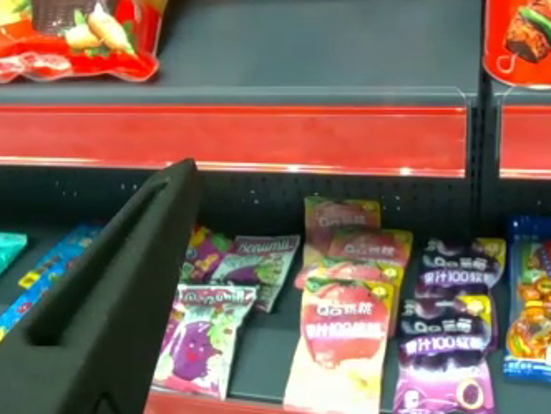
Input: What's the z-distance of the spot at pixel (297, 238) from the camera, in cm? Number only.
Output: 79.4
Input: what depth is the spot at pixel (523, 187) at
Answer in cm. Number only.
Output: 65.8
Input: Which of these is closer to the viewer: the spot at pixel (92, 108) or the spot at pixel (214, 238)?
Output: spot at pixel (92, 108)
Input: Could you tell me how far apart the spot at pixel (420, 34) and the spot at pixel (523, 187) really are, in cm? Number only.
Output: 39.9
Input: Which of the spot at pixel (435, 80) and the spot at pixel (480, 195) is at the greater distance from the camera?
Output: spot at pixel (480, 195)
